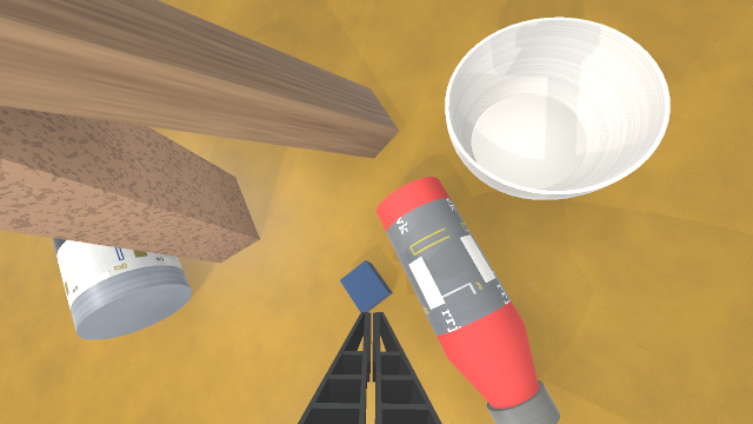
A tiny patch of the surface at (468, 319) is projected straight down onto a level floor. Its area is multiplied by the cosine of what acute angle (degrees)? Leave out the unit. 9
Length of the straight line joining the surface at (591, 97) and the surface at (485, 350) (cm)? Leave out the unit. 16.5
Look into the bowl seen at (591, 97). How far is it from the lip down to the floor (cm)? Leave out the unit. 4.4
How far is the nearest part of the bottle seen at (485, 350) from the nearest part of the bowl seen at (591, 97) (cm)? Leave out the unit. 1.7
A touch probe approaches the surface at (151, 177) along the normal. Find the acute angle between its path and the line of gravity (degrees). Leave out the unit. 90
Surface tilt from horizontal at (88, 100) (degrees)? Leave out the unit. 90
